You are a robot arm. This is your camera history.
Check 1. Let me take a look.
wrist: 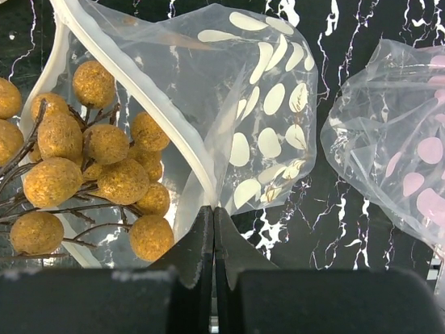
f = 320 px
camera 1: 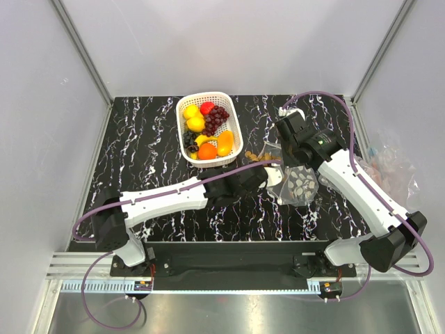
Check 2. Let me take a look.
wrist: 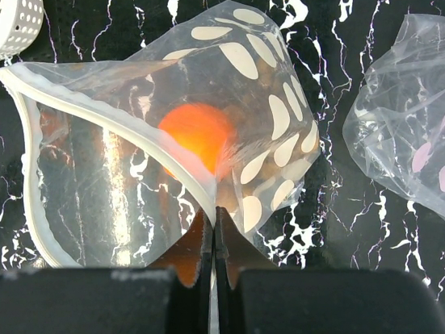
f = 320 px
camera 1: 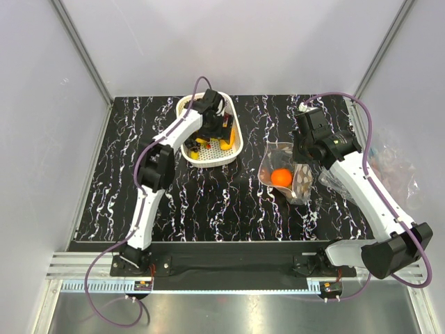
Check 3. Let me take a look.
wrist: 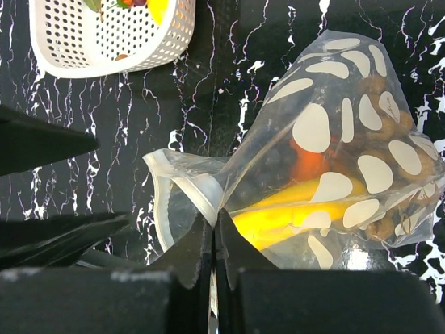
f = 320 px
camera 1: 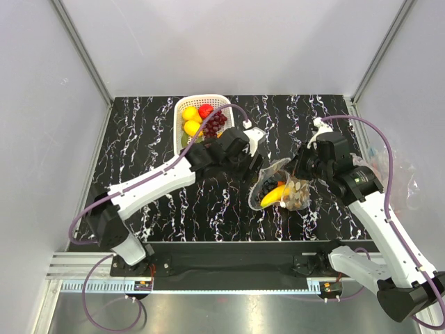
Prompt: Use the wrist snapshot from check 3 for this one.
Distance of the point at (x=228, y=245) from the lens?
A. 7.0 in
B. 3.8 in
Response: B.

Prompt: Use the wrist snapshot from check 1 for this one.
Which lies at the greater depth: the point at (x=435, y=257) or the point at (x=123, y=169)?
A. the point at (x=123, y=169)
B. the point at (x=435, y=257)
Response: B.

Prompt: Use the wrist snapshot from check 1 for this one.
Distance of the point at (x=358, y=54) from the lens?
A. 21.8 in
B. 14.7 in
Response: B.

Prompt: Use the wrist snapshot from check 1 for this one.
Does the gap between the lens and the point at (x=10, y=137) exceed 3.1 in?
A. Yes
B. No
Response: A.

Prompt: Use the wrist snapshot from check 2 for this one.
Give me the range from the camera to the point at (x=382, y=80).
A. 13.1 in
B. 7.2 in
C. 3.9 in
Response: A.

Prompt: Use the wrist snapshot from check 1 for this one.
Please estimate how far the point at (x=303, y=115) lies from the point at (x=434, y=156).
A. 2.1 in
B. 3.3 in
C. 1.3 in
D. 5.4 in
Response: D.

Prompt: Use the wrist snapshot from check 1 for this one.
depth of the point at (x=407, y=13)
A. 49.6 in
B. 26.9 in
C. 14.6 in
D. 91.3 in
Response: C.

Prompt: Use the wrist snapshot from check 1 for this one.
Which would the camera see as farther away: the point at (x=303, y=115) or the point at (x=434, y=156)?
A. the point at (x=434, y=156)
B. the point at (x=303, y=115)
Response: B.

